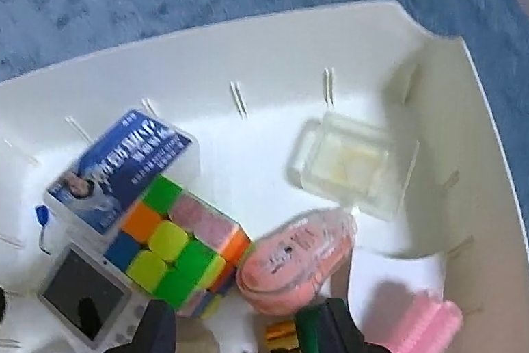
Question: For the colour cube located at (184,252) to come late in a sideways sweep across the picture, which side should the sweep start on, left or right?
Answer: right

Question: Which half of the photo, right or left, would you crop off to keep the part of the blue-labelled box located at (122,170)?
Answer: right

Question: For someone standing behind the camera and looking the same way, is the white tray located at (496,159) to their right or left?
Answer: right

